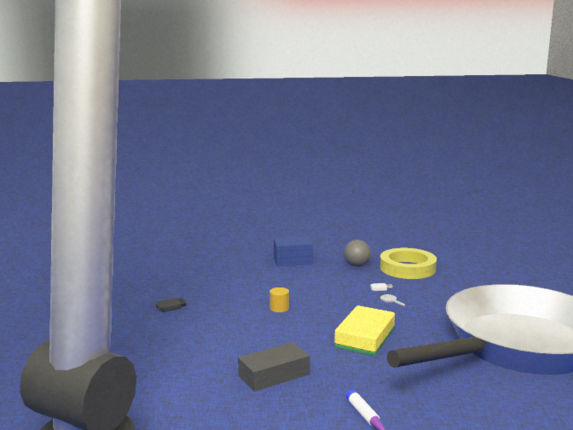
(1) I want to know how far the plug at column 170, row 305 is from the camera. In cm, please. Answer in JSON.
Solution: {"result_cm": 112.6}
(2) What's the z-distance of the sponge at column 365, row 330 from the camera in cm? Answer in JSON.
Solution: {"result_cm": 99.3}
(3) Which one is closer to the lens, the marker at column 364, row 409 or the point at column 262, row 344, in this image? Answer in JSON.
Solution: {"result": "marker at column 364, row 409"}
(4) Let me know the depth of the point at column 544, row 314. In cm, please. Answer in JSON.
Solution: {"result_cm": 109.2}
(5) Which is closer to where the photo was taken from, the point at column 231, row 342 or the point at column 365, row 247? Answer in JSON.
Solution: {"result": "point at column 231, row 342"}
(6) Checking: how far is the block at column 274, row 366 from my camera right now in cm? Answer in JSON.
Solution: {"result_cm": 89.2}
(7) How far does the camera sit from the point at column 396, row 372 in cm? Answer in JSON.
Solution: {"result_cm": 93.4}
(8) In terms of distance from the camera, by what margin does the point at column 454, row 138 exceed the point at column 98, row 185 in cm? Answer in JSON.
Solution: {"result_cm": 202.4}
